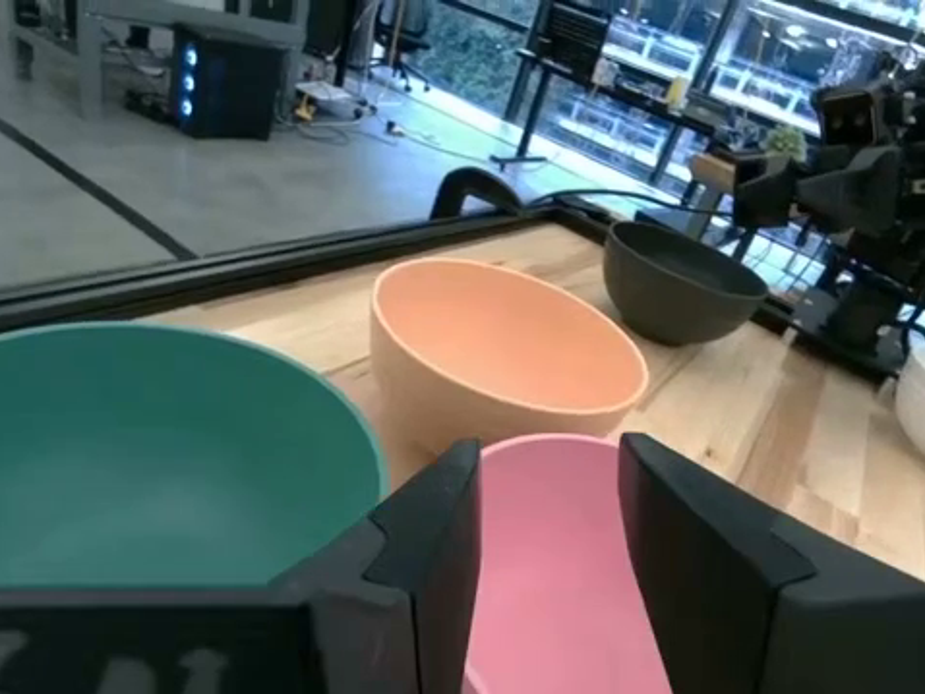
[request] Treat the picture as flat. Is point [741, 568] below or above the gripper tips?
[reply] below
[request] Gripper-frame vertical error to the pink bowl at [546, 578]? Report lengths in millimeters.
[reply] down: 124
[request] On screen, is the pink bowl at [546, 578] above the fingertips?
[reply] no
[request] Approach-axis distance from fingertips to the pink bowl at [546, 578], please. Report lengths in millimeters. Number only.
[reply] 120
